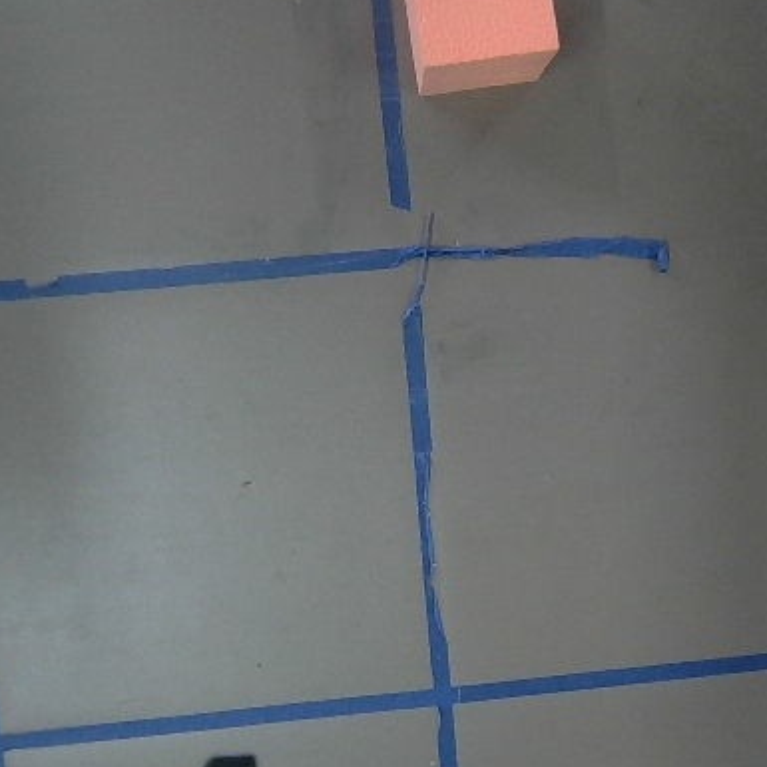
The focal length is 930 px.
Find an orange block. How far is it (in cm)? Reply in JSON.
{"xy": [483, 12], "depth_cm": 39.6}
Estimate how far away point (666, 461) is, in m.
0.498
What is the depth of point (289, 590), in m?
0.496
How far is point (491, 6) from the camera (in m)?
0.396
